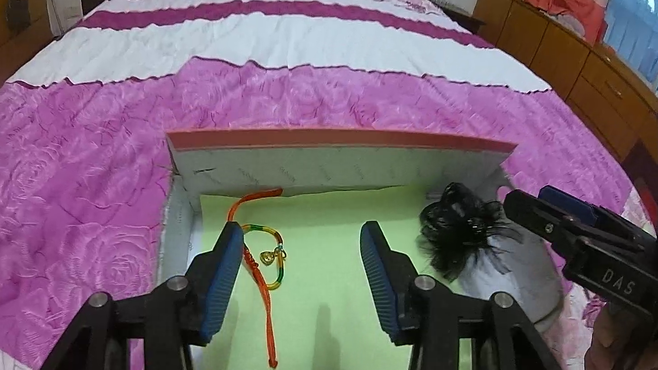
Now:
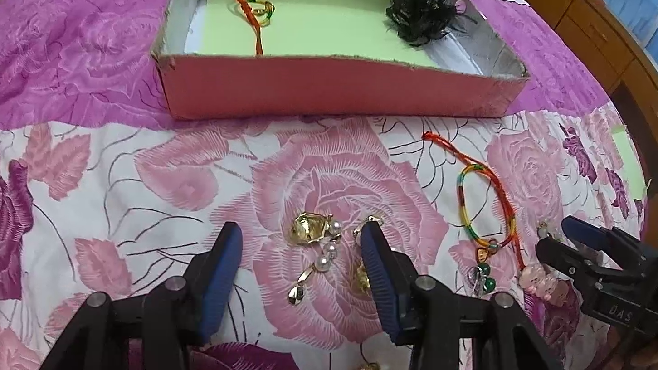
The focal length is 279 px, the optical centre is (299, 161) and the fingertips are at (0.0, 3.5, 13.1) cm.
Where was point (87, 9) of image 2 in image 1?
[63, 220]
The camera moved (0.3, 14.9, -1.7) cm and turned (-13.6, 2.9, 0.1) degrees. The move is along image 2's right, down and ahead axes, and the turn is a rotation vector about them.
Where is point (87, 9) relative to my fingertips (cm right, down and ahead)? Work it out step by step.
In image 1: (63, 220)
Lens distortion: too large to triangulate
Depth by eye ≈ 16.9 cm
Right of the camera ≈ -19.3 cm
Down from the camera ≈ -13.8 cm
Offset = (right, down, depth) − fingertips = (-19.3, -13.8, 16.9) − (0.0, 3.5, 13.1) = (-19.3, -17.3, 3.8) cm
Between the fingers? no
